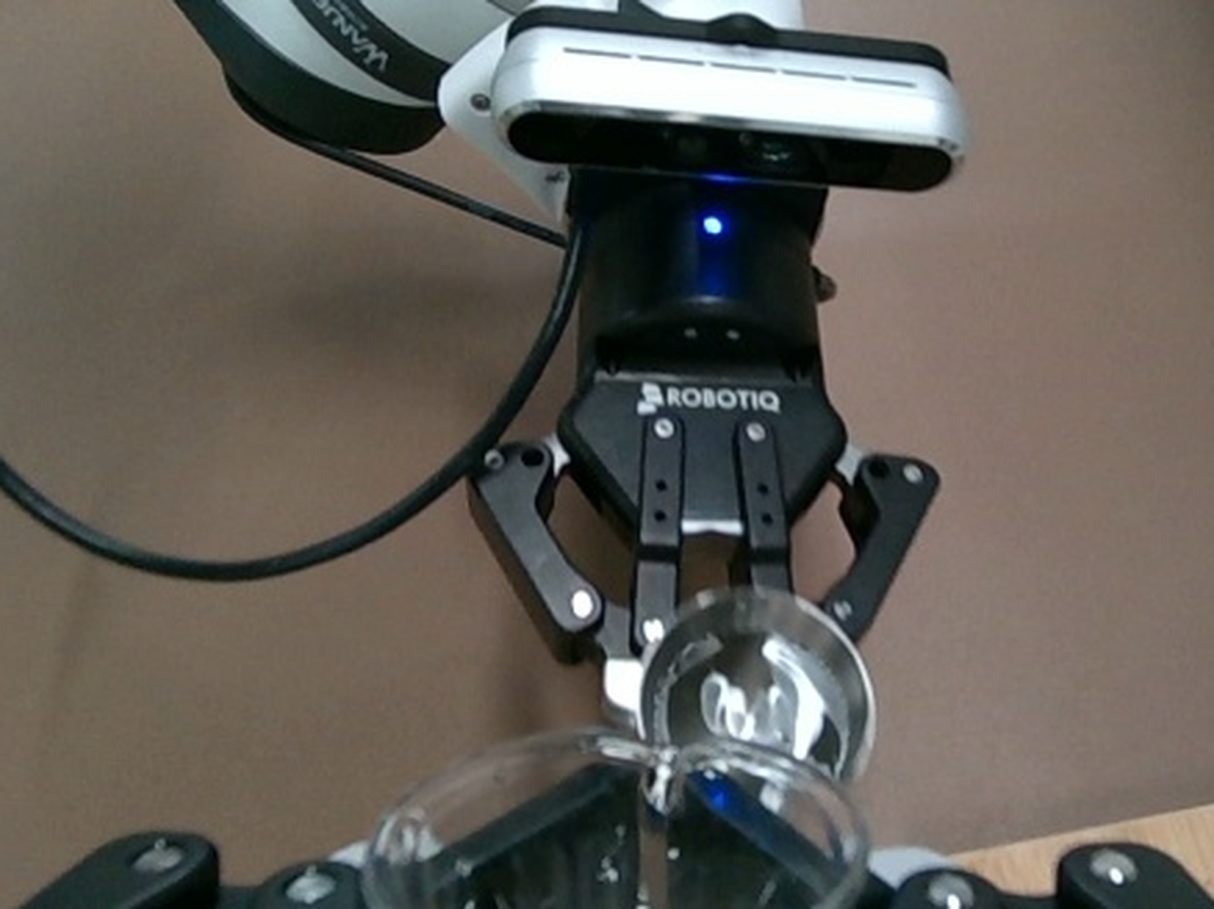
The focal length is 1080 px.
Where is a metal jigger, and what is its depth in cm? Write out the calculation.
Pixel: (749, 663)
Edges: (653, 653), (871, 697)
Apparent size = √((871 − 653)² + (697 − 653)²) = 222 px
True size ≈ 4.5 cm
Depth = focal length × true size / apparent size = 1080 × 4.5 / 222 = 21.9 cm
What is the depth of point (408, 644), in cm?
40.7
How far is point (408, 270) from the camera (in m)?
0.52
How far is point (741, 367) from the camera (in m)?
0.27
